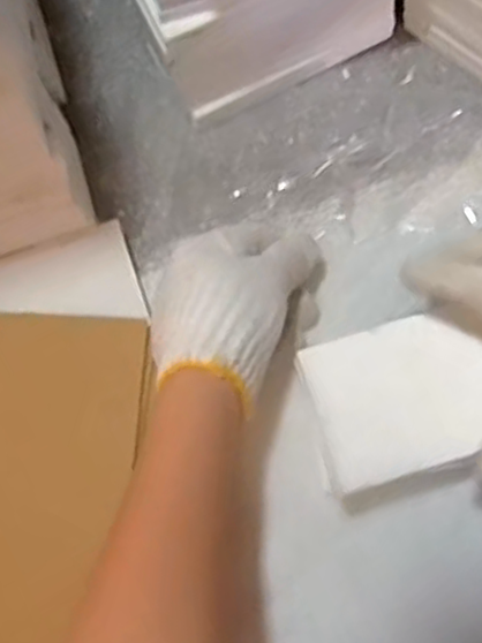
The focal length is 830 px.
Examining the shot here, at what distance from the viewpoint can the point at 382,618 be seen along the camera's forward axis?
457 mm

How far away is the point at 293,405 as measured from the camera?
0.48m

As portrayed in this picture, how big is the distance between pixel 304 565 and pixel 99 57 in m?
0.36

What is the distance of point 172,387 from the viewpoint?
38.0 cm

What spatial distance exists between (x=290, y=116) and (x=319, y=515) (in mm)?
257

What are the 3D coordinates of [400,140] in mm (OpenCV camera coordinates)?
(104, -119, 534)

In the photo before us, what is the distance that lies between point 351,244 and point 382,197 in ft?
0.13

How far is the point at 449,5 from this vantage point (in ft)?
1.66

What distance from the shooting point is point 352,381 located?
42.2cm

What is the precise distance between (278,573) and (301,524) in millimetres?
28

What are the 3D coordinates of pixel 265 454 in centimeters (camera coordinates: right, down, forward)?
(1.4, 7.3, 47.3)

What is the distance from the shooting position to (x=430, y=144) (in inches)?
20.94

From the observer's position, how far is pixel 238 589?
0.46 meters

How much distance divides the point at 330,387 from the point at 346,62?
0.827 feet

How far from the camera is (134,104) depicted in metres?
0.56

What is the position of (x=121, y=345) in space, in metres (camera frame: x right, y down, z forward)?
(-0.067, 0.012, 0.473)

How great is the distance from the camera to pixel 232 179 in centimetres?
53.3
